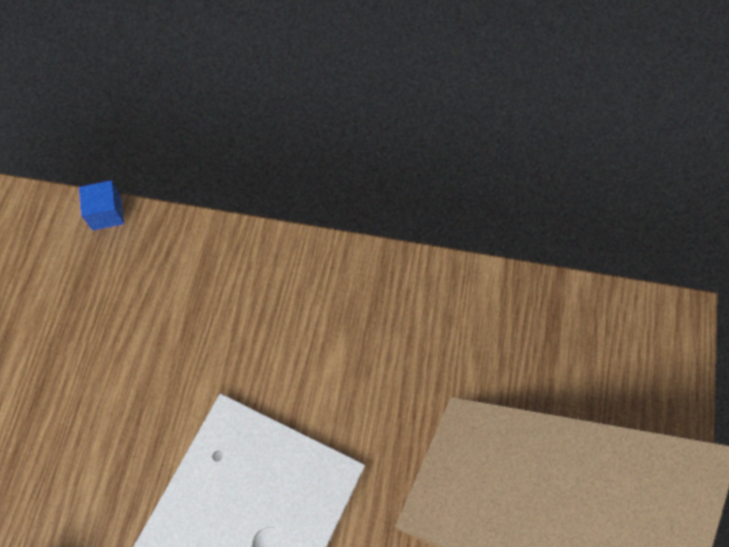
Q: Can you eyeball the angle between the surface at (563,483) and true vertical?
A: Around 47°
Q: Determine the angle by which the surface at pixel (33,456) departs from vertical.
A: Around 90°
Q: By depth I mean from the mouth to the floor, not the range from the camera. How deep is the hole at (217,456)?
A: Around 0.4 cm
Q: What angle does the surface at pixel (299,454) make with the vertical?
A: Around 90°
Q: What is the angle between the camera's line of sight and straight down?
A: Around 23°
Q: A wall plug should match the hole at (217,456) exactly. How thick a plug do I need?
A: Around 0.7 cm
